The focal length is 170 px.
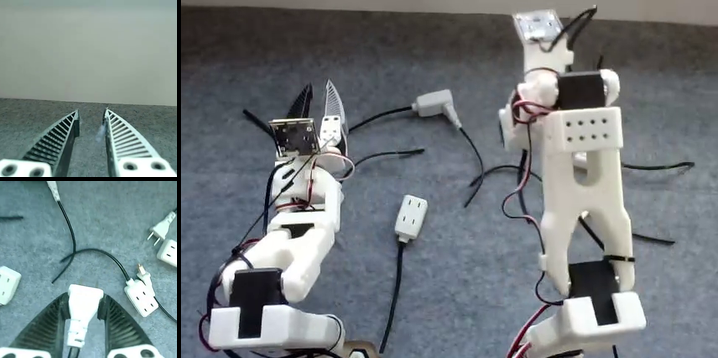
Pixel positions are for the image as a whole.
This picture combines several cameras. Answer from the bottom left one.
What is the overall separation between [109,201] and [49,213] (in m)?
0.087

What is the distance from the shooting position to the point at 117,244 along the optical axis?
244mm

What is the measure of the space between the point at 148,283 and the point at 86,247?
104mm

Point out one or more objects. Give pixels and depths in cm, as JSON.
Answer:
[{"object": "loose plug", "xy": [161, 228], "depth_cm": 23.0}, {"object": "tilted plug", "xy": [143, 275], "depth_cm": 23.2}, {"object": "held plug", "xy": [82, 308], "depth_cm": 11.5}, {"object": "lone socket block", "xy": [4, 285], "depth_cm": 23.7}]

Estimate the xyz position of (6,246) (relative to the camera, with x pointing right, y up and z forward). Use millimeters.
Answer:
(-120, 34, 249)

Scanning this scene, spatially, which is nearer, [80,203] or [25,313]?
[80,203]

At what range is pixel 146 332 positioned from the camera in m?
0.263

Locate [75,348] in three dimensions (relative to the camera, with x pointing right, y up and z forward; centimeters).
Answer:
(-0.7, -4.6, 9.8)

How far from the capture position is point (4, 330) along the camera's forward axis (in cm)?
26.8

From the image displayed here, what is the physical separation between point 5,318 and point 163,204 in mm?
291

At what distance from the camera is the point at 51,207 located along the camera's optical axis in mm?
240

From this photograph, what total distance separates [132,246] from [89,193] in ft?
0.316

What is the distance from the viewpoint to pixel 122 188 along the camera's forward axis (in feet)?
0.765

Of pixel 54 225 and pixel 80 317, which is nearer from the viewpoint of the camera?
pixel 80 317

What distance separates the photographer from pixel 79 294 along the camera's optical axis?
0.400 ft

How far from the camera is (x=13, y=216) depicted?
24.3cm

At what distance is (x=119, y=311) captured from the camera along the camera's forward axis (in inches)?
4.24
